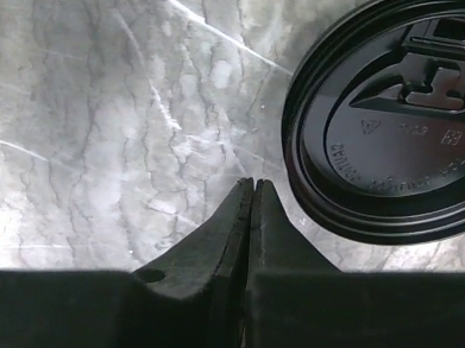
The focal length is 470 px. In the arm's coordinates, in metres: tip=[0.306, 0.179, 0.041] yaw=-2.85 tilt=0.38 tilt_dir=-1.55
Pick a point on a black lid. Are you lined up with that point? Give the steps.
Black lid: at (434, 113)
Spot straight below the gripper: (248, 144)
Error right in the image ~ 0.061 m
Error up in the image ~ 0.019 m
Image right, in the arm's axes = (cos(yaw), sin(yaw)) = (cos(-2.85), sin(-2.85)) = (-0.958, -0.287)
Image up, in the arm's axes = (-sin(yaw), cos(yaw)) = (0.287, -0.958)
Move = error right * image right + error up * image up = 0.061 * (-0.958, -0.287) + 0.019 * (0.287, -0.958) = (-0.053, -0.036) m
Target = tip + move = (0.306, 0.179) + (-0.053, -0.036) = (0.253, 0.143) m
Distance to move = sqrt((-0.053)**2 + (-0.036)**2) = 0.064 m
Lined up (within 0.02 m)? 0.064 >= 0.02, so no
